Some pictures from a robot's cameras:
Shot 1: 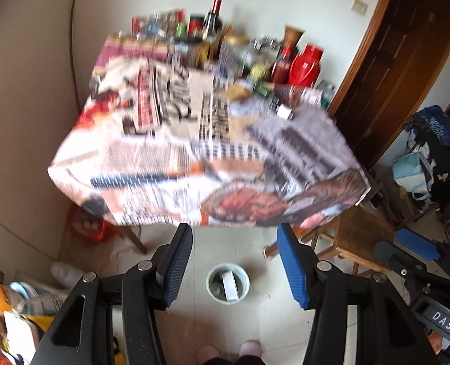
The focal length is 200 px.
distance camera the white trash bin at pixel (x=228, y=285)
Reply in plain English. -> Estimated at 0.789 m.
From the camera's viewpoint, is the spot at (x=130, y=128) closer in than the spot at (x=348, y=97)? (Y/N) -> Y
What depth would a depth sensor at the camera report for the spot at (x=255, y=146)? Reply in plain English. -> The camera is 0.429 m from the spot at (x=255, y=146).
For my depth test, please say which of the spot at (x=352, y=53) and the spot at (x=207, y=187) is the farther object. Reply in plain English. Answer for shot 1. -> The spot at (x=352, y=53) sits farther back.
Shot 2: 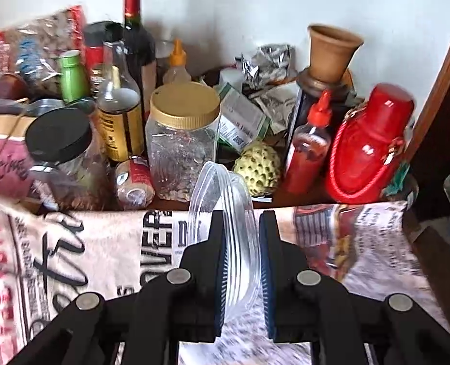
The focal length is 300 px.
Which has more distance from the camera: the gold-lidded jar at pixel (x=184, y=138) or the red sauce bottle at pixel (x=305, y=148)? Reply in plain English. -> the red sauce bottle
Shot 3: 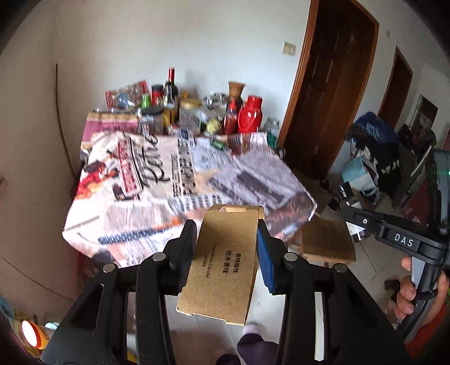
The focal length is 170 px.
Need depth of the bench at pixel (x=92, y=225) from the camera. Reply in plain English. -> About 0.346 m from the camera.
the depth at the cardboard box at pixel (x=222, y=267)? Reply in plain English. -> Its depth is about 0.092 m.
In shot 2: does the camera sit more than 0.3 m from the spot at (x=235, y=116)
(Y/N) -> Y
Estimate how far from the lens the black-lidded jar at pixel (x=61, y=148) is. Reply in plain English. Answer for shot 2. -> That's 0.293 m.
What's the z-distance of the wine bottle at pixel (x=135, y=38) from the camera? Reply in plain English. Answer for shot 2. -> Close to 0.385 m.
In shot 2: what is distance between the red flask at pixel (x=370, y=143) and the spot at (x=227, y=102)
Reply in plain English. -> About 0.240 m, straight-line.
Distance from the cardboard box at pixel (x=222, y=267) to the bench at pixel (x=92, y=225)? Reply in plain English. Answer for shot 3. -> Around 0.433 m.
